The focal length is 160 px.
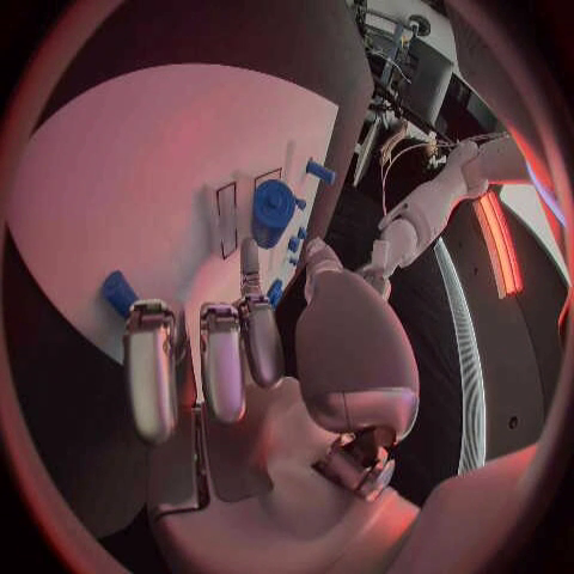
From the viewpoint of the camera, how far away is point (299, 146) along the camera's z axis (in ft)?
0.57

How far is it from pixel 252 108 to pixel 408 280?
2017 millimetres

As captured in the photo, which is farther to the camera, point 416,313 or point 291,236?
point 416,313

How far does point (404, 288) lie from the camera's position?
1407 mm

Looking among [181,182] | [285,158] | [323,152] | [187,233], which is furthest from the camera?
[323,152]

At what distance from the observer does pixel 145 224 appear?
7.1cm

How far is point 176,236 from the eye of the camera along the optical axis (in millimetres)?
95

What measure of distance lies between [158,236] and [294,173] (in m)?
0.17

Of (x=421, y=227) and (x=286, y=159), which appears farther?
(x=421, y=227)

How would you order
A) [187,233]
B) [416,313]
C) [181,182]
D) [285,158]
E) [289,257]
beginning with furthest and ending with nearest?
[416,313] → [289,257] → [285,158] → [187,233] → [181,182]

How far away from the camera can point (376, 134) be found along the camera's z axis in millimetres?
1169

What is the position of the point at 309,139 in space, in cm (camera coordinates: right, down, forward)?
(3.6, -16.2, 18.4)

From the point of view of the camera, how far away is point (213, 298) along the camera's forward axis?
0.17 meters

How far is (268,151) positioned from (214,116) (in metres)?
0.07

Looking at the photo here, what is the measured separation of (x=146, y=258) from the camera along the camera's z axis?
0.08 m

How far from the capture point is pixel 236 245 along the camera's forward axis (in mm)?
144

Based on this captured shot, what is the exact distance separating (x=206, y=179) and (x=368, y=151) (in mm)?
1880

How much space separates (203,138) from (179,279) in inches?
3.36

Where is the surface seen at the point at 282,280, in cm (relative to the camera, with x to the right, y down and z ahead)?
(0.0, -1.3, 41.7)

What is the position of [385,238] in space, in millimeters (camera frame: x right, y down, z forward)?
(233, -87, 315)

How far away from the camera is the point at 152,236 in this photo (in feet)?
0.26

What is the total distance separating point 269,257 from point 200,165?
17.7 cm

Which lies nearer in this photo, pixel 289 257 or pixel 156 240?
pixel 156 240
